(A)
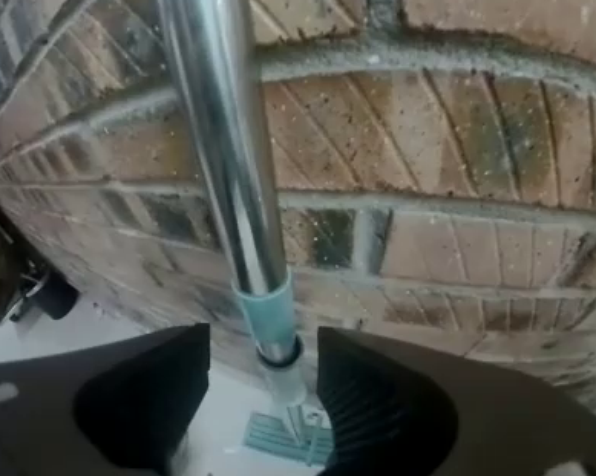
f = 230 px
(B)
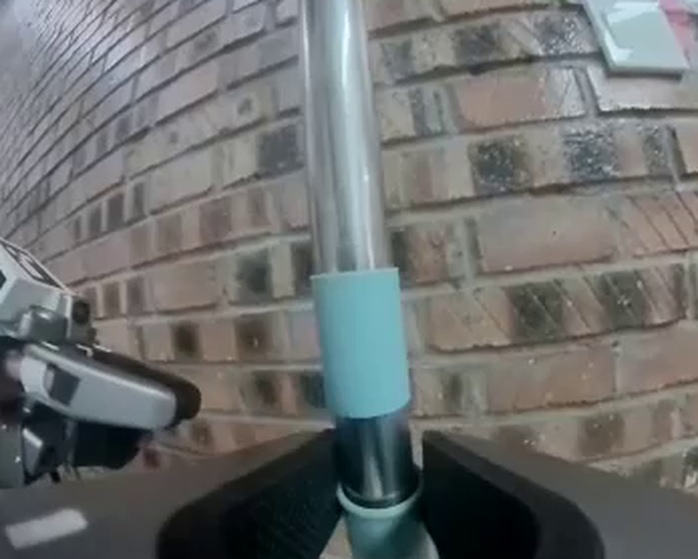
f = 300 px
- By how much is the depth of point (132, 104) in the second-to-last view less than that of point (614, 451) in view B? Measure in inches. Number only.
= 3.8
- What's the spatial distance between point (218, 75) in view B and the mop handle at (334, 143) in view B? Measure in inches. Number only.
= 13.7
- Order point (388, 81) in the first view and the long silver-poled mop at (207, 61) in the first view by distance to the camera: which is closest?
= long silver-poled mop at (207, 61) in the first view
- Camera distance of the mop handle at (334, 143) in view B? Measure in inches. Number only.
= 3.3
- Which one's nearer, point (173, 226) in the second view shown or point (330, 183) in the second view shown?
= point (330, 183) in the second view shown
